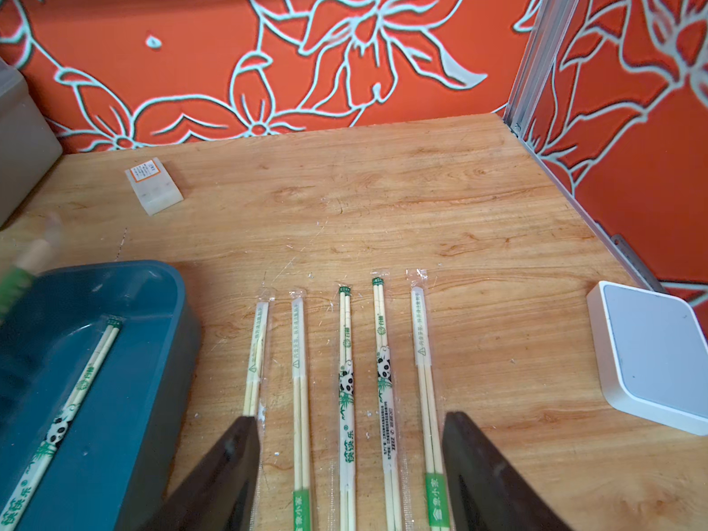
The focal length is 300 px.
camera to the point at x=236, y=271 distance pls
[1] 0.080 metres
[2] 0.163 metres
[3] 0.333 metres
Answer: 3
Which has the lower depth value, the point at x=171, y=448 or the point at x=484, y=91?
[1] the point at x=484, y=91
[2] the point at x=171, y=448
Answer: 2
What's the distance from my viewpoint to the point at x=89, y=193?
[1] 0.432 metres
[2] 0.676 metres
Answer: 1
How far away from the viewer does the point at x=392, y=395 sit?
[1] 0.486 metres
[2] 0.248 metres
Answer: 2
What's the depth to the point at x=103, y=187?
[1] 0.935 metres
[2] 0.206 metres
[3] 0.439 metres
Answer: 3
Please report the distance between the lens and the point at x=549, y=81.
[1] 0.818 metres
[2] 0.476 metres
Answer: 2
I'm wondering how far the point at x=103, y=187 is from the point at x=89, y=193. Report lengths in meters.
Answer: 0.019 metres
